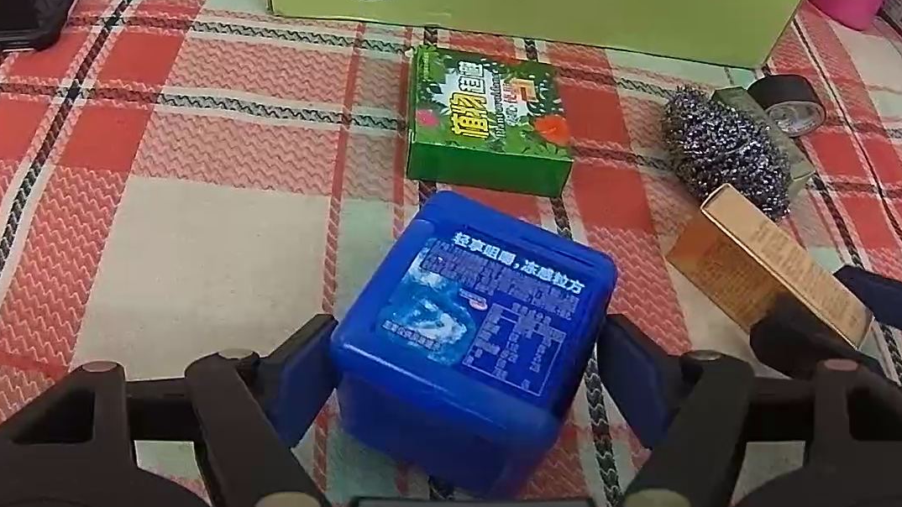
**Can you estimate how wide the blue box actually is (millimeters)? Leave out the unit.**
49

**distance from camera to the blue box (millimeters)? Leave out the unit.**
121

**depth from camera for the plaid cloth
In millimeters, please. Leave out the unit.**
192

